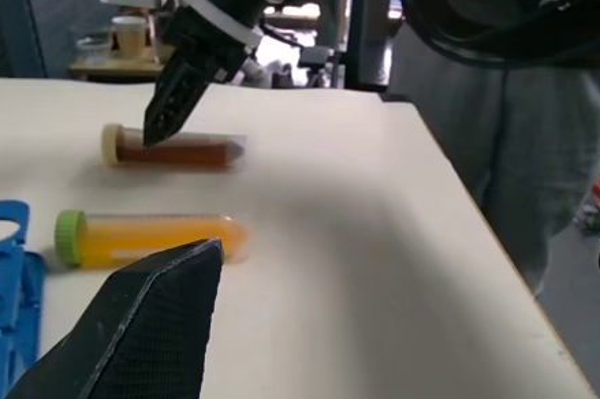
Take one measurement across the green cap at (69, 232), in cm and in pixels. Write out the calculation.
True span ≈ 3.2 cm
Edge pixels: (69, 211), (69, 264)
Span in pixels = 264 - 211 = 53 px
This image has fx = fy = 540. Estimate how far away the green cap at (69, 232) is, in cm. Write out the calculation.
Distance from the camera = focal length · true span / span in pixels = 540 · 3.2 / 53 = 32.6 cm
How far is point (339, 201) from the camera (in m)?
0.429
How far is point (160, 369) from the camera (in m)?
0.073
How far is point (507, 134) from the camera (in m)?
0.887
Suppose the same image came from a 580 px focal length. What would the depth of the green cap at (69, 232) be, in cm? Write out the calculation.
Distance from the camera = focal length · true span / span in pixels = 580 · 3.2 / 53 = 35.0 cm
